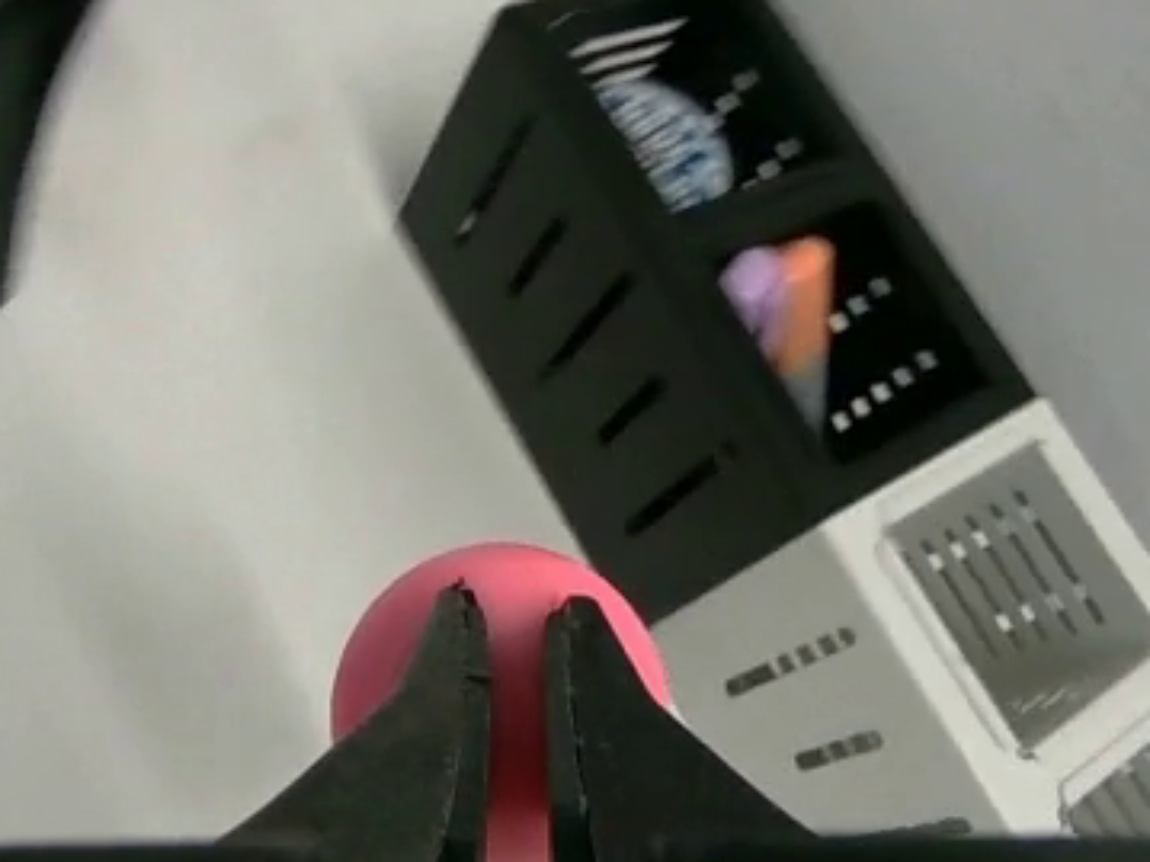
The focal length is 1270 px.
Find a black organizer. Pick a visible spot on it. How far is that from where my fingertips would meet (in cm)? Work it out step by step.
Where the fingertips would meet: at (521, 622), depth ≈ 14.9 cm
Black organizer: at (597, 325), depth ≈ 42.6 cm
Forward = object depth − fingertip depth = 42.6 − 14.9 = 27.7 cm
Right of the fingertips ≈ 2.0 cm
Down from the fingertips ≈ -6.0 cm
Straight-line distance = √(forward² + right² + down²) = √(27.7² + 2.0² + (-6.0)²) = 28.4 cm
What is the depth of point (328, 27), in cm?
53.4
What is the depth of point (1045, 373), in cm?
58.8
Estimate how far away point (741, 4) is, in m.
0.437
